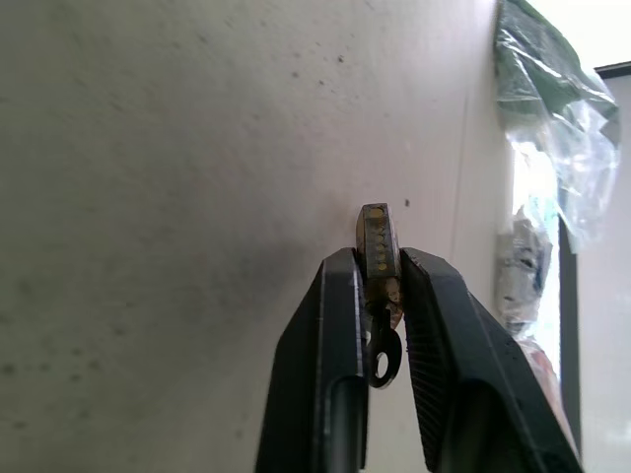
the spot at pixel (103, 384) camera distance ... 66 millimeters
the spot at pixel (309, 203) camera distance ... 117 millimeters
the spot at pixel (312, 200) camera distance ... 119 millimeters
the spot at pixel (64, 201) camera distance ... 61 millimeters
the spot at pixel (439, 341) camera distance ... 63 millimeters
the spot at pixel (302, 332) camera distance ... 67 millimeters
